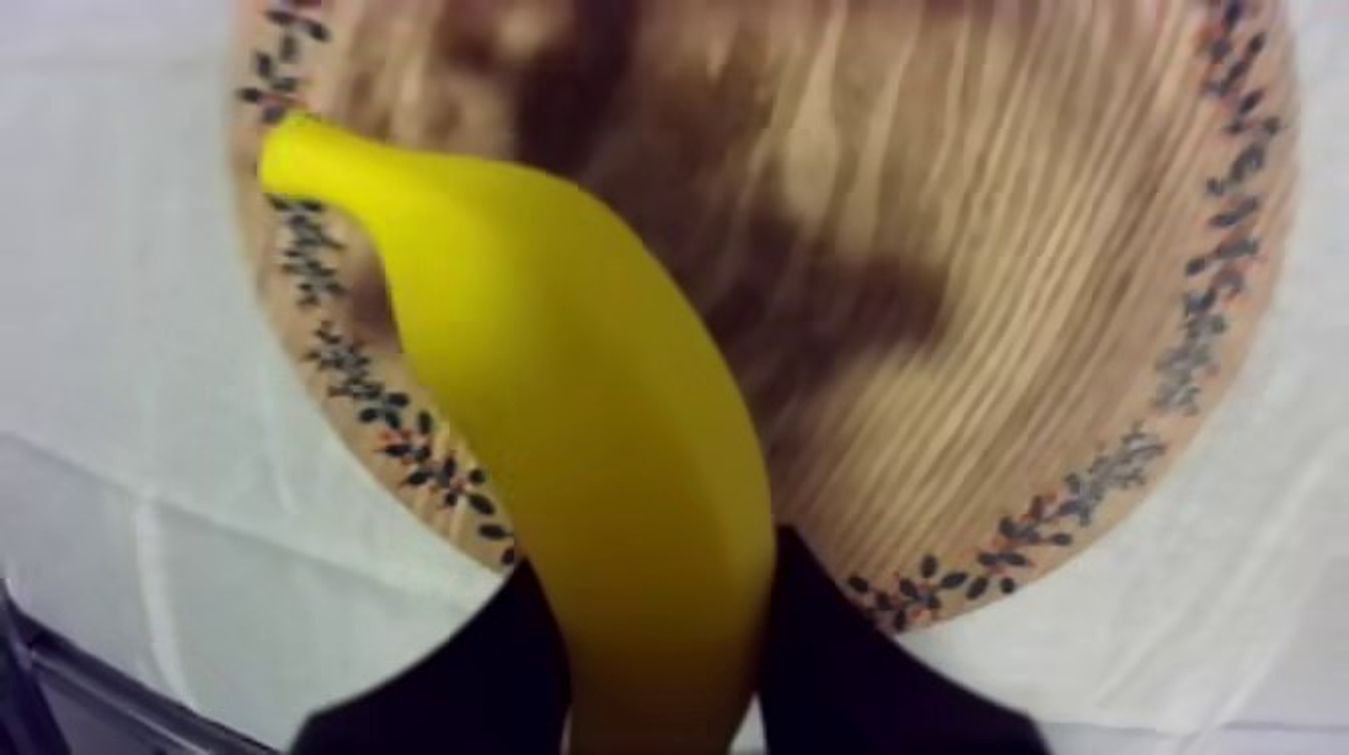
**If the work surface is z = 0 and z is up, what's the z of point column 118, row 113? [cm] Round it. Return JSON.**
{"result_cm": 0}

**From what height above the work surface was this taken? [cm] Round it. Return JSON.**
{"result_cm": 20}

